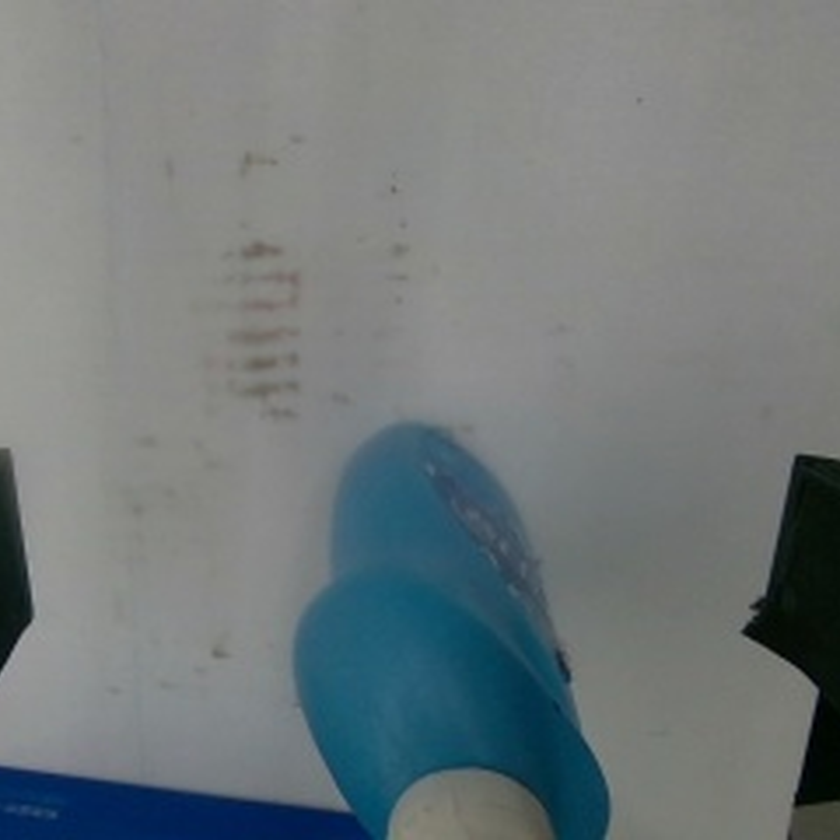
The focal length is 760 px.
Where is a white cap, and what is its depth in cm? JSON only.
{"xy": [467, 803], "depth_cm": 14.1}
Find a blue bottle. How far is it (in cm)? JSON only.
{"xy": [432, 666], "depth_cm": 16.1}
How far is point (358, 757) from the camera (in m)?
0.161
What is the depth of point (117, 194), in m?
0.304
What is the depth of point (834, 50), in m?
0.259
